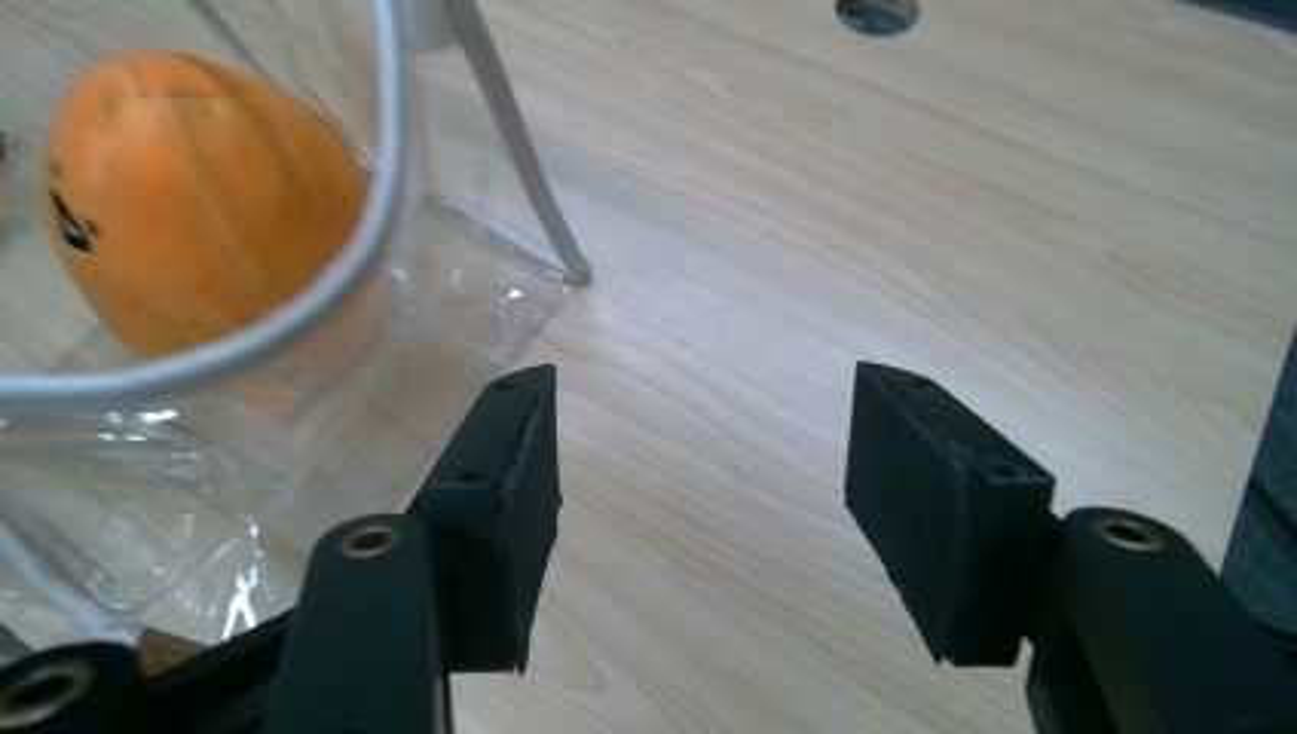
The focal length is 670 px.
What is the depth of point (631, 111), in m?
0.376
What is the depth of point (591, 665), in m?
0.260
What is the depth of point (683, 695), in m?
0.253
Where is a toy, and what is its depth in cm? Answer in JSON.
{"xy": [209, 185], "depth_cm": 22.4}
